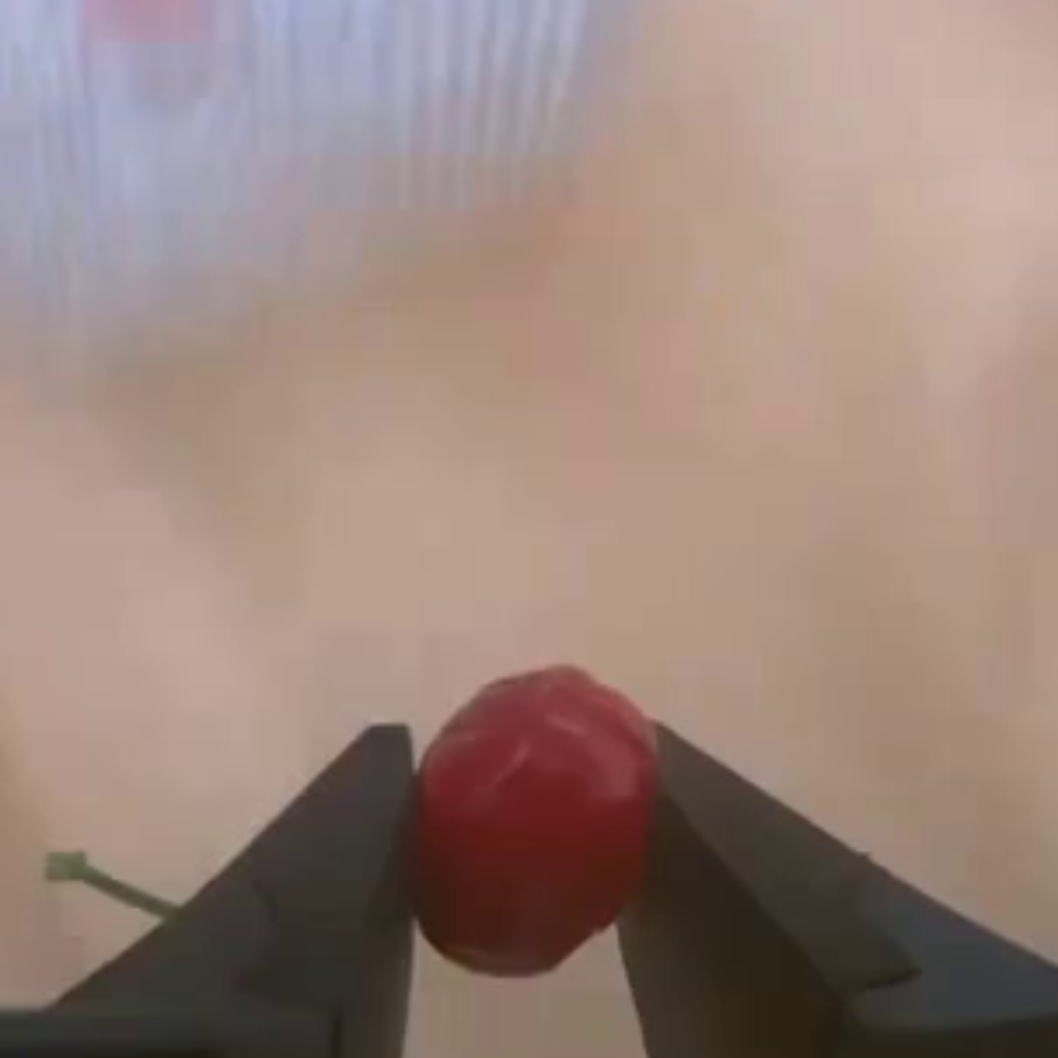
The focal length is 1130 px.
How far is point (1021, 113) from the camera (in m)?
0.216
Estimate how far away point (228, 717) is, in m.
0.191
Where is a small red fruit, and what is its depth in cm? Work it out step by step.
Position in the image: (539, 769)
Edges: (537, 672), (537, 972)
Apparent span = 972 − 672 = 300 px
Actual span ≈ 2.5 cm
Distance = focal length × actual span ÷ apparent span = 1130 × 2.5 ÷ 300 = 9.4 cm
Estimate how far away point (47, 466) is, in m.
0.204
